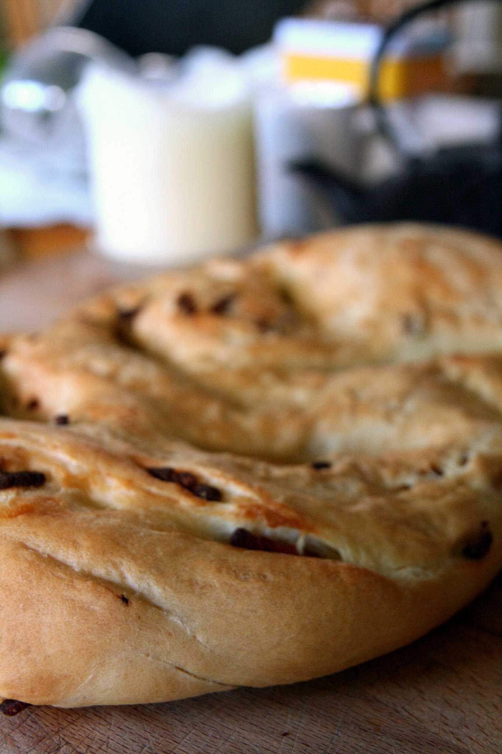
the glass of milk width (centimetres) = 9.4
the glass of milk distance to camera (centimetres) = 62.4
